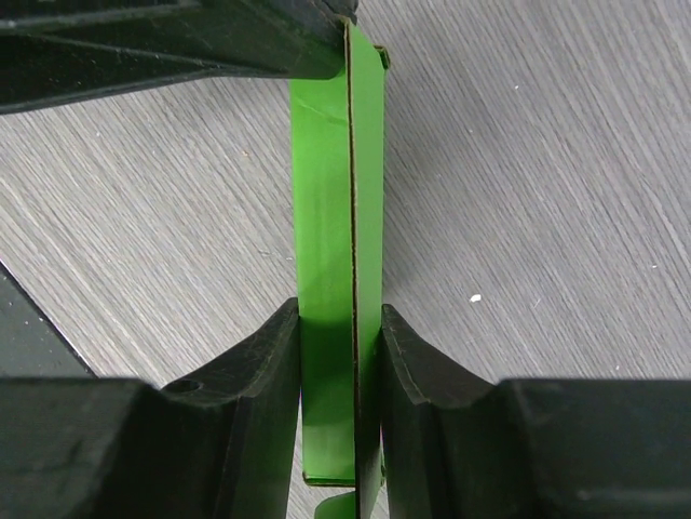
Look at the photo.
The range from the camera to point (307, 242) is 116 mm.
The camera sees point (44, 227) at a depth of 203 mm.
The distance separating point (615, 274) and point (526, 315) is roughly 45 mm.
Between point (526, 315) and point (388, 45), the one that lies farther from the camera is point (526, 315).
The z-distance from the camera to point (261, 104) is 184 mm.
The z-distance from the camera to point (446, 100) is 181 mm.
